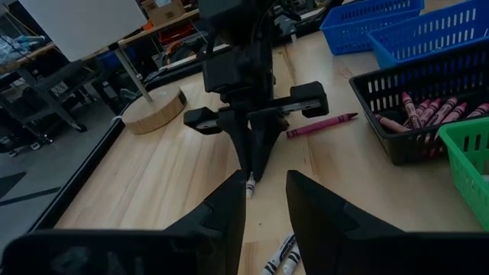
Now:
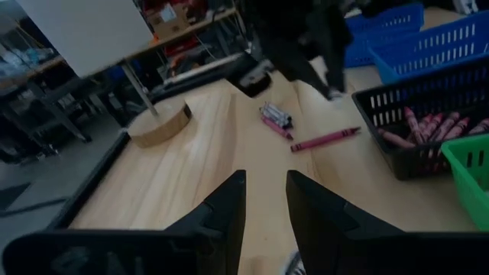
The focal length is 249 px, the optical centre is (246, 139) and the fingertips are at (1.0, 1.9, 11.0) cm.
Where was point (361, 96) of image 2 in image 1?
[359, 81]
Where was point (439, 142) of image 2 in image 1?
[437, 126]
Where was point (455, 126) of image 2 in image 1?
[453, 111]
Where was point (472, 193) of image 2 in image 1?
[469, 178]
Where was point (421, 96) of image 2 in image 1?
[419, 81]
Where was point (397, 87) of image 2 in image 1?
[395, 72]
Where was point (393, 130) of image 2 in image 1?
[390, 115]
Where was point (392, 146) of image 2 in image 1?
[389, 131]
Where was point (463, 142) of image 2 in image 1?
[460, 125]
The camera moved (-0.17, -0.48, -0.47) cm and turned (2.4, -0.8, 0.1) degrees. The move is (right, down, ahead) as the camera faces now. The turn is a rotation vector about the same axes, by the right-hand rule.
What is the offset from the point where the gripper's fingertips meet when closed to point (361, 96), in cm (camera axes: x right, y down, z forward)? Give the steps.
In image 1: (359, 81)
Lens distortion: small
Corrected for the turn = (359, 81) rotated by (-2.4, 0.8, -0.1) degrees = (362, 91)
Shift in y = 91 − 96 = -5 px, too small to triangulate
Estimated depth ≈ 28.5 cm
Right of the camera ≈ 13.4 cm
Down from the camera ≈ -5.0 cm
Offset = (right, down, depth) − fingertips = (13.4, -5.0, 28.5) − (1.0, 1.9, 11.0) = (12.4, -6.9, 17.5) cm
Between the fingers? no
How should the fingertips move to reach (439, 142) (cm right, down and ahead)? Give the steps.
In image 1: (437, 126)
Lens distortion: small
Corrected for the turn = (437, 126) rotated by (-2.4, 0.8, -0.1) degrees = (442, 136)
Shift in y = 136 − 142 = -6 px, too small to triangulate
Estimated depth ≈ 19.5 cm
Right of the camera ≈ 15.4 cm
Down from the camera ≈ 0.2 cm
Offset = (right, down, depth) − fingertips = (15.4, 0.2, 19.5) − (1.0, 1.9, 11.0) = (14.4, -1.7, 8.5) cm
Between the fingers? no
